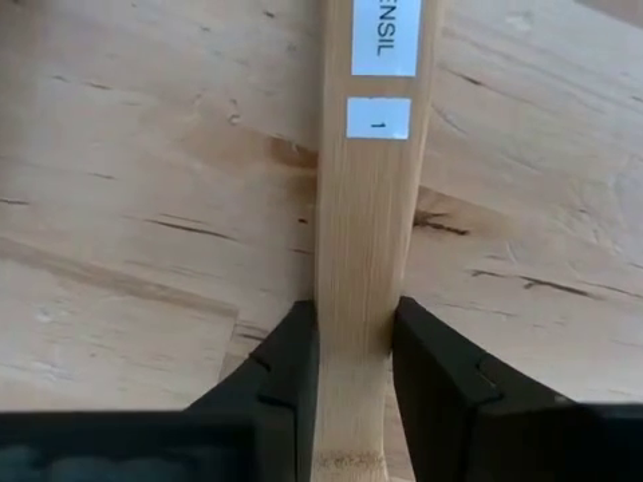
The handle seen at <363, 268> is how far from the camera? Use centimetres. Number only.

10.3

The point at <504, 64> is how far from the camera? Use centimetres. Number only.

9.2

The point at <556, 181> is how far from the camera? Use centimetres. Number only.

10.1

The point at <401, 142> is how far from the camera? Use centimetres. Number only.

9.3

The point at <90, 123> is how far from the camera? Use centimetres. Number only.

9.5

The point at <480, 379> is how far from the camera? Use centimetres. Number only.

6.5

